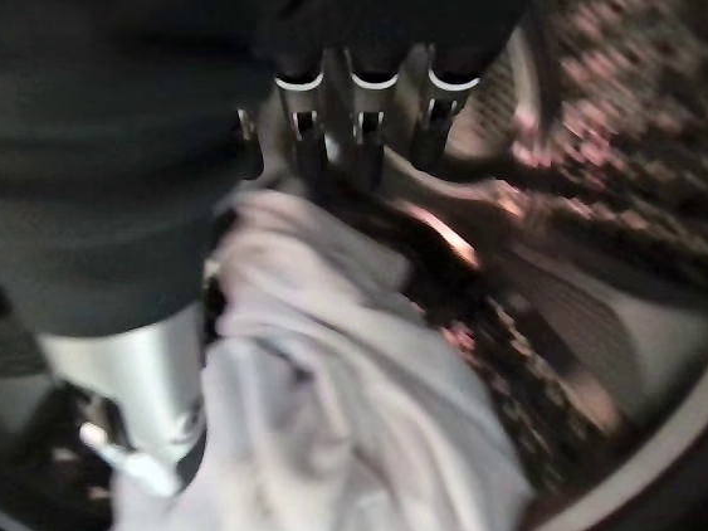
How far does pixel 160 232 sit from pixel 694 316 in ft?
0.653

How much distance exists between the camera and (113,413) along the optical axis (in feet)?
0.292

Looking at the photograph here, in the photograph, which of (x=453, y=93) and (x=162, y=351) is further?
(x=453, y=93)

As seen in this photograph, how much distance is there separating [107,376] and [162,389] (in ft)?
0.040

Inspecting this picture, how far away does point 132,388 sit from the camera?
0.084 m

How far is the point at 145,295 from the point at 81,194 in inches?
0.93

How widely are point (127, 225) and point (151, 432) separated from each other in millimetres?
65

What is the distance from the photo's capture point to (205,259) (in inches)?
3.31

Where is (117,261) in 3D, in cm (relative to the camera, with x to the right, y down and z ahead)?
(-4.0, -0.1, 6.4)

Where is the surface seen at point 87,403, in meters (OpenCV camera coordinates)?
(-0.061, 0.031, 0.085)

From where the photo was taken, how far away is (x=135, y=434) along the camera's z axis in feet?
0.319

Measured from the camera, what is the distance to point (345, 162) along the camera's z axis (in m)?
0.222

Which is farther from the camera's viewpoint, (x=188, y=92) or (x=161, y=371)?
(x=161, y=371)

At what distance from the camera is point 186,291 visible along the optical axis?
77mm

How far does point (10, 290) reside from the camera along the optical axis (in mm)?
65

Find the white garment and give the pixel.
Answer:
[337, 378]

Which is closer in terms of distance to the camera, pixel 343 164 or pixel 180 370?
pixel 180 370

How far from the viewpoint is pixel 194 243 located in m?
0.070
